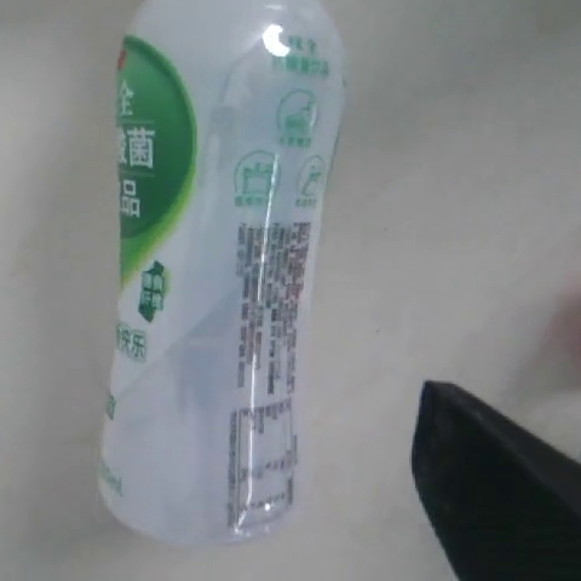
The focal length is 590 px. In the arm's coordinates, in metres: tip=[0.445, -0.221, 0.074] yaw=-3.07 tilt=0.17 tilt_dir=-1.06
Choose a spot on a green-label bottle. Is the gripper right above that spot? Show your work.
Green-label bottle: pixel (217, 279)
Spot straight below the gripper: (219, 364)
Offset right in the image ≈ 0.000 m
Offset up in the image ≈ 0.022 m
Image right, in the arm's axes = (cos(yaw), sin(yaw)) = (cos(-3.07), sin(-3.07)) = (-0.997, -0.072)
Image up, in the arm's axes = (-sin(yaw), cos(yaw)) = (0.072, -0.997)
Move = offset right × image right + offset up × image up = 0.000 × (-0.997, -0.072) + 0.022 × (0.072, -0.997) = (0.002, -0.022) m
New position = tip + move = (0.445, -0.221) + (0.002, -0.022) = (0.447, -0.243) m
Distance to move = √(0.002² + (-0.022)²) = 0.022 m
Lined up (within 0.02 m)? 0.022 ≥ 0.02, so no
